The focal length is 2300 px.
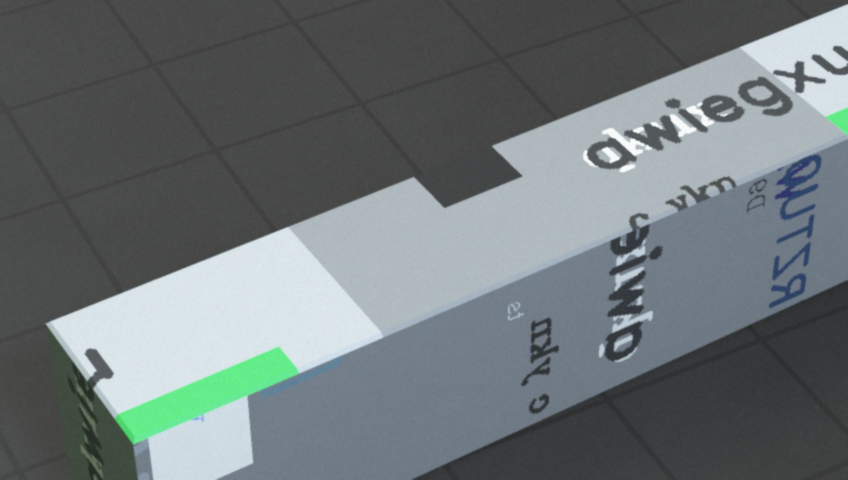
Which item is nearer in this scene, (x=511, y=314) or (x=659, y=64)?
(x=511, y=314)

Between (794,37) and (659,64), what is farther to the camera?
(659,64)

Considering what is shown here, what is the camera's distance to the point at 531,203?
0.47 metres

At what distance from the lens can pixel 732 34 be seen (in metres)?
0.59

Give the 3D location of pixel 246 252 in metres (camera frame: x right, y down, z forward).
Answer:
(-0.035, 0.002, 0.459)

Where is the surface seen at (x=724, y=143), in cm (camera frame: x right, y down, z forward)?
(6.3, -2.0, 48.3)

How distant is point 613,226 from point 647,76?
119 millimetres

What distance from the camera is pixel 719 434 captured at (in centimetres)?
48.1

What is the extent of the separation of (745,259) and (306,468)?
107 millimetres

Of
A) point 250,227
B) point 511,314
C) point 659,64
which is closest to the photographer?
point 511,314

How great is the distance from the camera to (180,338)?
0.44m

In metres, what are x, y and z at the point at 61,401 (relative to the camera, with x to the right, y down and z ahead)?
(-0.072, 0.032, 0.456)

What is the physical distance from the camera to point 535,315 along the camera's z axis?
46.2 cm

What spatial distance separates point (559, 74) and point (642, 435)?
127mm

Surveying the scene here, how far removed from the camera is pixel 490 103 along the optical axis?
0.57m

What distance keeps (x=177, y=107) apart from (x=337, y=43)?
0.05 m

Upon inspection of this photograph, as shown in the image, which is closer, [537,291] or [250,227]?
[537,291]

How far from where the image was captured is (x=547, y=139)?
0.48m

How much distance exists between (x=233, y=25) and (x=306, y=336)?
0.566 ft

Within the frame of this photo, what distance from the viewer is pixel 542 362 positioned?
0.47 meters

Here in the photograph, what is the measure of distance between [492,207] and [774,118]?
0.220ft

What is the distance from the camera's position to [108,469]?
1.453 feet

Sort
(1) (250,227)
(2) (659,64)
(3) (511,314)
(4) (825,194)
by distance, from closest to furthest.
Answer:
(3) (511,314)
(4) (825,194)
(1) (250,227)
(2) (659,64)
